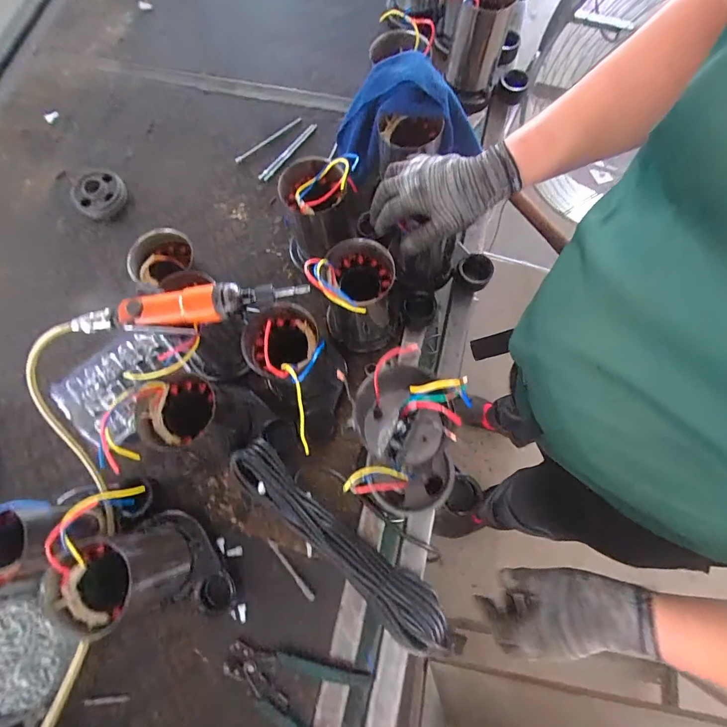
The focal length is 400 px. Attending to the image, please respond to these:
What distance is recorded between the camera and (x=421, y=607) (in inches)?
19.85

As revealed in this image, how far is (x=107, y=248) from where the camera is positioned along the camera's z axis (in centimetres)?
72.4

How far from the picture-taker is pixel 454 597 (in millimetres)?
1242

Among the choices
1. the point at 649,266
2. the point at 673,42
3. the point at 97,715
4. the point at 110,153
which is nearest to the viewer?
the point at 649,266

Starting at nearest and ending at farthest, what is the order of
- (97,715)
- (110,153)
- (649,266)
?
(649,266) → (97,715) → (110,153)

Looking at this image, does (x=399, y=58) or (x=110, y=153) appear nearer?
(x=399, y=58)

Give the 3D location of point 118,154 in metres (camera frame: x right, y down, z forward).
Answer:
(-0.487, -0.415, 0.788)

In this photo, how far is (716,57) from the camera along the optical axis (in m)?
0.23

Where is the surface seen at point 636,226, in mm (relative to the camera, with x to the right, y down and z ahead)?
(209, -105, 304)

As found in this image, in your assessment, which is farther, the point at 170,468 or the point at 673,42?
the point at 170,468

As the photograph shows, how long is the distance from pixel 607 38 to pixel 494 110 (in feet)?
1.45

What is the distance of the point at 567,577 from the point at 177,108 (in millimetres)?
1069

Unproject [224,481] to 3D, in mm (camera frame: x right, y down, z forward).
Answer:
(-207, 176, 591)

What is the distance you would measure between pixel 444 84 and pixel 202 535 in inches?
27.61

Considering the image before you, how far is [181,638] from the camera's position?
0.53m

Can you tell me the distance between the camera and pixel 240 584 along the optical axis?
1.789 feet

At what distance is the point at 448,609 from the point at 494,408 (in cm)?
63.3

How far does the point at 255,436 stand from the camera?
560mm

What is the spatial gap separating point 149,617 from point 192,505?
147 millimetres

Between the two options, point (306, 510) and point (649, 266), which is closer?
point (649, 266)

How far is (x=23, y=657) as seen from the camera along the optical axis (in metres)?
0.52

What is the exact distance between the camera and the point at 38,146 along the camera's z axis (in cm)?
81.4

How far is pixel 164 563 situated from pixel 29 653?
0.22 m
